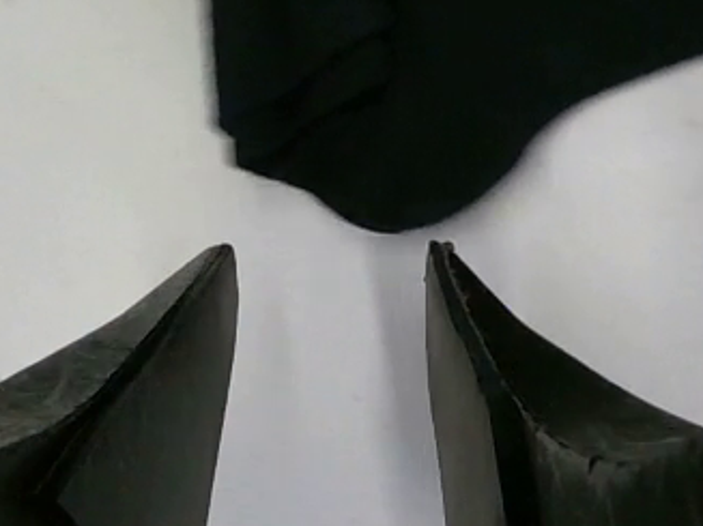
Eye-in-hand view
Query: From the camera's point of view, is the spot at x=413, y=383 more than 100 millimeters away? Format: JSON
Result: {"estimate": true}
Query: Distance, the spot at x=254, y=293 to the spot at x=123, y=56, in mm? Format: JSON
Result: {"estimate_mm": 70}
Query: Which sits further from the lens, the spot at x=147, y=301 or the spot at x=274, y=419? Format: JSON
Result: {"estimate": "spot at x=274, y=419"}
